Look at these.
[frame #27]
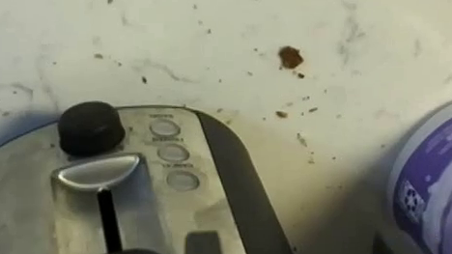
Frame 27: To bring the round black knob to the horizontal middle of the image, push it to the right.
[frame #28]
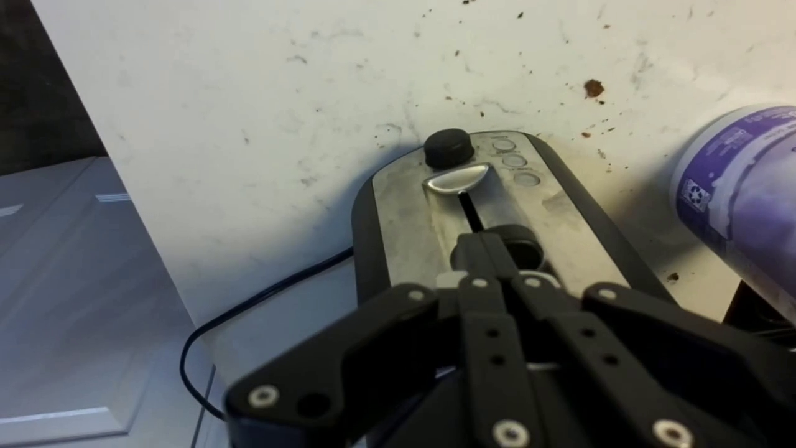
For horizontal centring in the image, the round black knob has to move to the left.
